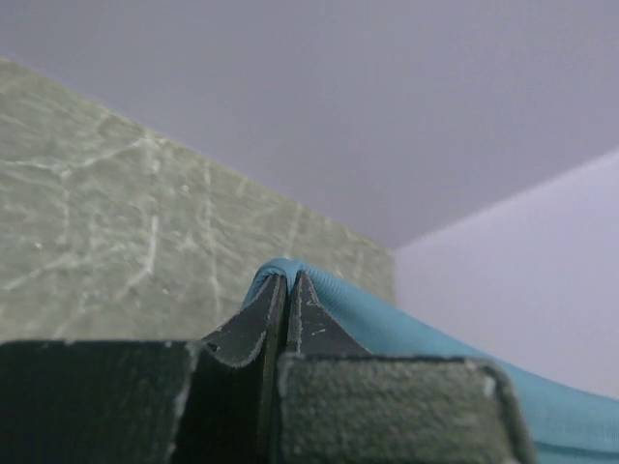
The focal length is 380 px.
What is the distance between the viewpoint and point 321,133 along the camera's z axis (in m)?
0.703

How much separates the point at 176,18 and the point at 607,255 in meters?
0.832

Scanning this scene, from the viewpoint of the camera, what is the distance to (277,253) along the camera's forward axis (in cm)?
77.4

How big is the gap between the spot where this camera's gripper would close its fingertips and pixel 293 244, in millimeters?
671

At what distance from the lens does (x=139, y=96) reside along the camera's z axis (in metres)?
0.626

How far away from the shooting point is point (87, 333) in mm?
489

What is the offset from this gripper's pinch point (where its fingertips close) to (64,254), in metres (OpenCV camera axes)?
(-0.323, 0.010, 0.357)

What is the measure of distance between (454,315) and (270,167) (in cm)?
54.3

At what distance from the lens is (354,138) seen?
28.09 inches

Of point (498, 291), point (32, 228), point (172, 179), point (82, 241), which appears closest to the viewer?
point (32, 228)

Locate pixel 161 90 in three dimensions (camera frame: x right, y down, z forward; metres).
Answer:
(-0.241, -0.237, 0.617)

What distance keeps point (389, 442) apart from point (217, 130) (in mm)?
719

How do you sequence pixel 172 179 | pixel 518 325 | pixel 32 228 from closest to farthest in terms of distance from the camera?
1. pixel 32 228
2. pixel 172 179
3. pixel 518 325

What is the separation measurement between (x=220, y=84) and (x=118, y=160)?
0.681 ft

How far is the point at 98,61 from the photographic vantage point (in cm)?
57.1

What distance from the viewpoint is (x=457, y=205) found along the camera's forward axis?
90.1 centimetres

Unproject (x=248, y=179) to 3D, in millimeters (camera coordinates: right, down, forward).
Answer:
(-127, -117, 802)

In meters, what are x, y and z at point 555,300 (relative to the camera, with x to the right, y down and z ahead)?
(0.486, 0.129, 0.736)

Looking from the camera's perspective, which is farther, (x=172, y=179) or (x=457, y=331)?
(x=457, y=331)

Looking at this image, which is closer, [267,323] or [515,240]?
[267,323]

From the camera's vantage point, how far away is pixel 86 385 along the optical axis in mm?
31

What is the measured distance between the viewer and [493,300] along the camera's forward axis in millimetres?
829

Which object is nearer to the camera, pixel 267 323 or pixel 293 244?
pixel 267 323

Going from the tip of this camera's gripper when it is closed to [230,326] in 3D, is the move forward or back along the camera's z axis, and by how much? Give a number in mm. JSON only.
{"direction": "back", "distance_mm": 60}

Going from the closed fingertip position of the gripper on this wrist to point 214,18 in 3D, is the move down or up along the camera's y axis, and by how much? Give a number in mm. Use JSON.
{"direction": "up", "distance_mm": 315}

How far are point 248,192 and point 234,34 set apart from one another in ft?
1.052

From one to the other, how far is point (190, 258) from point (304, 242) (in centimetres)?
28.5
